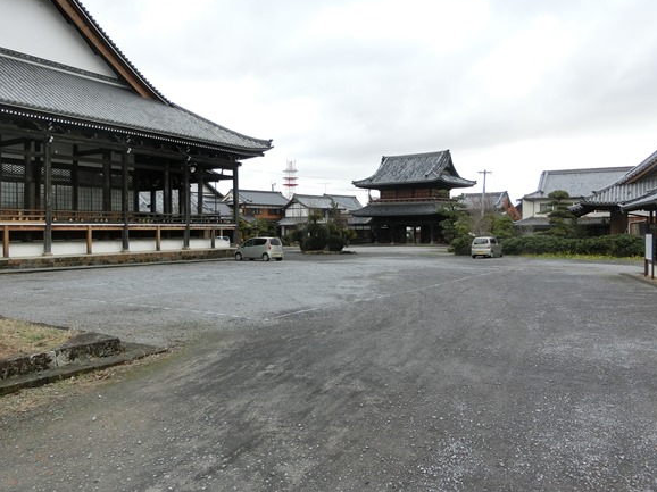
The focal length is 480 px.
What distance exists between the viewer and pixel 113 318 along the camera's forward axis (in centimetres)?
810

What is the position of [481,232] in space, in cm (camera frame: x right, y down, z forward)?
(1216, -110, 3848)

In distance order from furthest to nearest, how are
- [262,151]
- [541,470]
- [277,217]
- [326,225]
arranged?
1. [277,217]
2. [326,225]
3. [262,151]
4. [541,470]

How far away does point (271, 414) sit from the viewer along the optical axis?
388 cm

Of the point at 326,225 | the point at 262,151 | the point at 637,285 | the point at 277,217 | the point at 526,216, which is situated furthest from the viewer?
the point at 277,217

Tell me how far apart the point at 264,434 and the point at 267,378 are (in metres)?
1.31

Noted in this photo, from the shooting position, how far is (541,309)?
9.21 metres

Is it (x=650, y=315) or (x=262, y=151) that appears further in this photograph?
(x=262, y=151)

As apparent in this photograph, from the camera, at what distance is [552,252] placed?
30423 millimetres

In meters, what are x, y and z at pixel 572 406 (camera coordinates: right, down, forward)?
(2.01, 1.32, 4.01)

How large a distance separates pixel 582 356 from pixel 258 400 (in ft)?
12.6

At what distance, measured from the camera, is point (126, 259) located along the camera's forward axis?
21.4m

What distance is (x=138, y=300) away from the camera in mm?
10258

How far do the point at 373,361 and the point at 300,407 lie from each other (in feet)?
5.13

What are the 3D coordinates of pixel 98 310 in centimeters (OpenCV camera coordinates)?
(-423, 119, 887)

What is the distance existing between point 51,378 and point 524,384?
4.56 meters

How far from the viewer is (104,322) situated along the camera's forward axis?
7776mm

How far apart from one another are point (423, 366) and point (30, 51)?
966 inches

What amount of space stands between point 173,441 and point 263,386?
124 cm

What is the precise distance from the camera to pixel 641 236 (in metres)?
27.9

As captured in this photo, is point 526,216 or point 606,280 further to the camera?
point 526,216

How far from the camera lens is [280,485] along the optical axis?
9.21 ft

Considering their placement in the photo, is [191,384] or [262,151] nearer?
[191,384]
